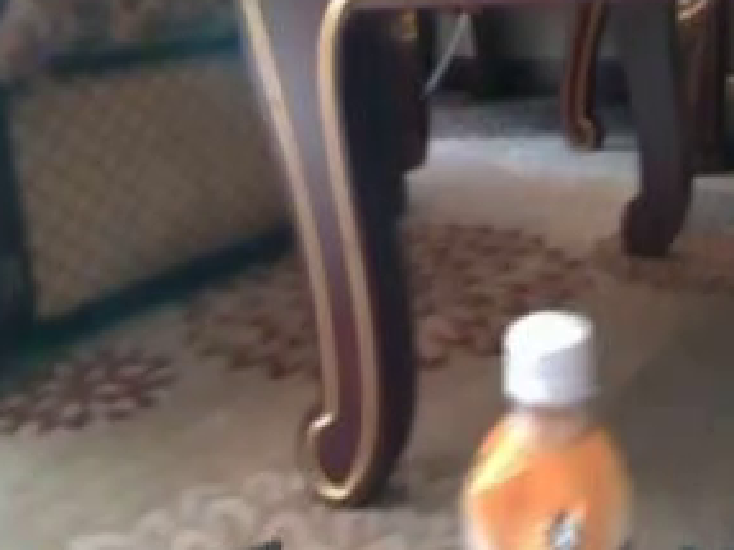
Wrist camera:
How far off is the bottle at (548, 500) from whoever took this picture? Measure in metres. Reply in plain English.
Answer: The bottle at (548, 500) appears at a camera distance of 0.299m.
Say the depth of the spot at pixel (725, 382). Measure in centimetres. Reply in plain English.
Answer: The spot at pixel (725, 382) lies at roughly 80.3cm from the camera.
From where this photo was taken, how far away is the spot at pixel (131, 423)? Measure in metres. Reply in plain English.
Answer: The distance from the camera to the spot at pixel (131, 423) is 0.859m.
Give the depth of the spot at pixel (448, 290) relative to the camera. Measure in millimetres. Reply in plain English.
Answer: The spot at pixel (448, 290) appears at a camera distance of 1112mm.
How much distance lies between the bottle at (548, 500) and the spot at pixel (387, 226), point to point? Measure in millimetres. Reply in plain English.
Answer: The estimated distance from the spot at pixel (387, 226) to the bottle at (548, 500) is 360mm.
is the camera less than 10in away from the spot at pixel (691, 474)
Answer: no
